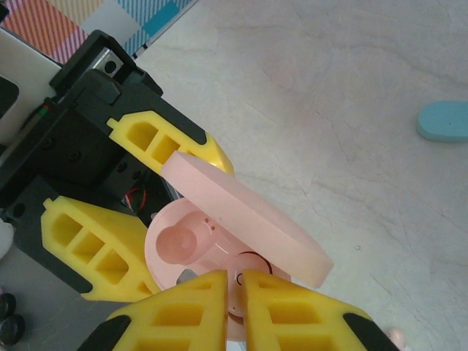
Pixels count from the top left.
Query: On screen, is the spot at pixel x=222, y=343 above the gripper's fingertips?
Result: No
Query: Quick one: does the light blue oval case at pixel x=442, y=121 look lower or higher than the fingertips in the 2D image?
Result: Higher
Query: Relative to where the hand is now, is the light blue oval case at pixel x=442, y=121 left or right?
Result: Right
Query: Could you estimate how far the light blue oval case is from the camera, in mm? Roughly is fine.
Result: 306 mm
